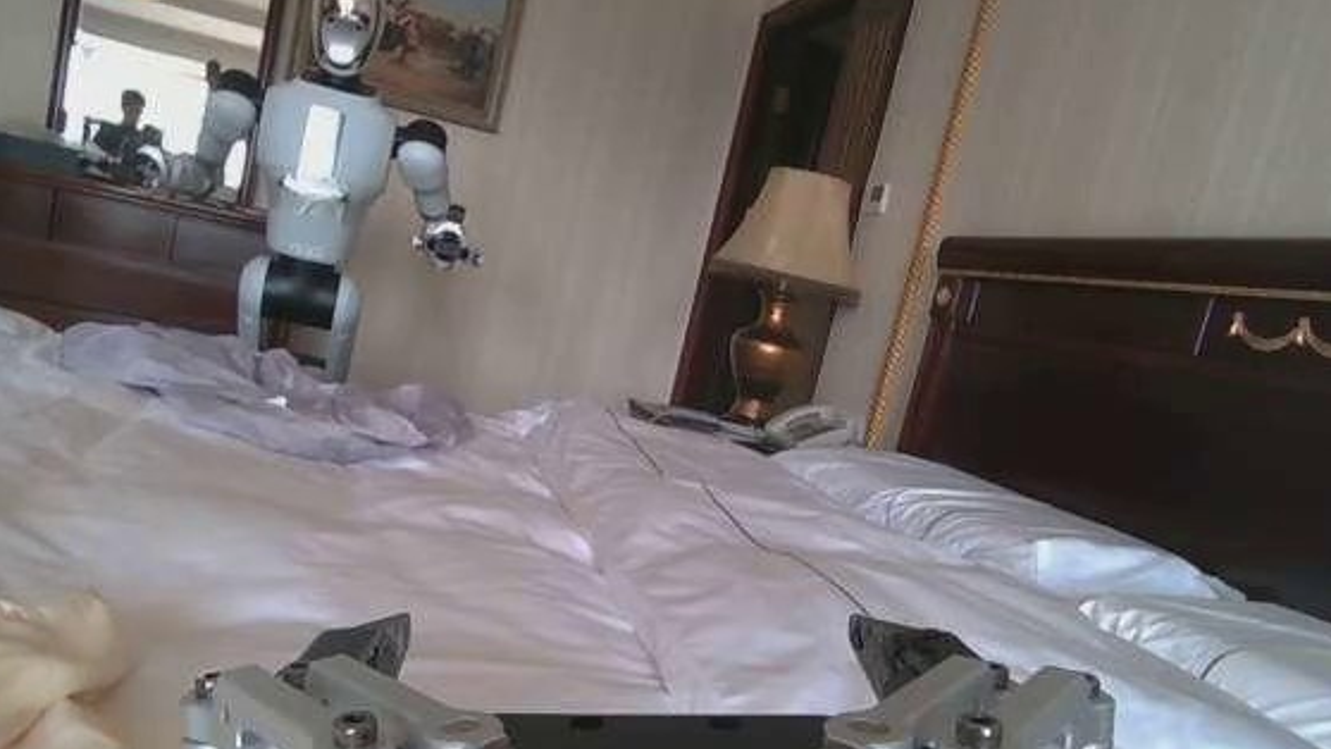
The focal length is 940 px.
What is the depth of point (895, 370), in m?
2.454
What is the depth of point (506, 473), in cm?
133.9
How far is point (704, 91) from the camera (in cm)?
382.4
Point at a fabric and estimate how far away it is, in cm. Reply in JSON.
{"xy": [246, 394], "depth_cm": 128.3}
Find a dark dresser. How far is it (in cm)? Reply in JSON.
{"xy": [56, 246], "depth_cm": 295.0}
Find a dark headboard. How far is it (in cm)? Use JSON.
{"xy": [1162, 390], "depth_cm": 159.7}
